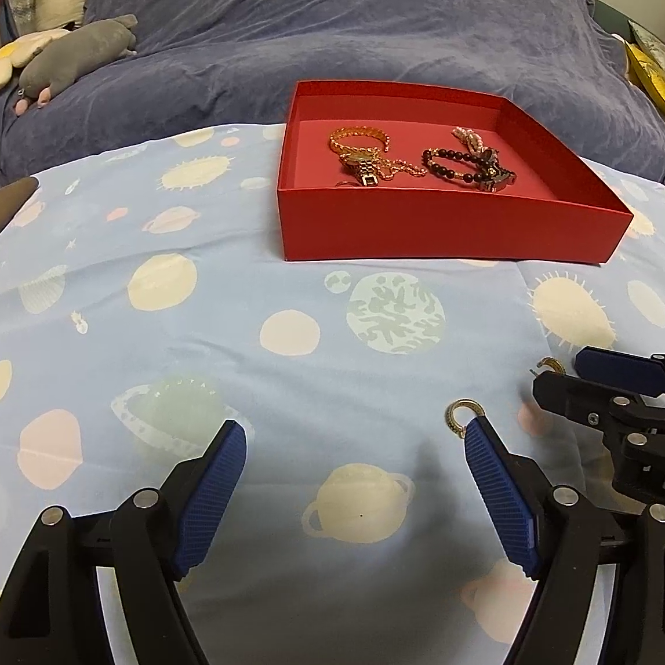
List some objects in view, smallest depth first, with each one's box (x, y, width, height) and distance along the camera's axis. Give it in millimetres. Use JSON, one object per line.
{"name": "red box", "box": [277, 81, 356, 182], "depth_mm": 186}
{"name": "black bead bracelet", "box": [422, 148, 93, 43], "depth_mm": 263}

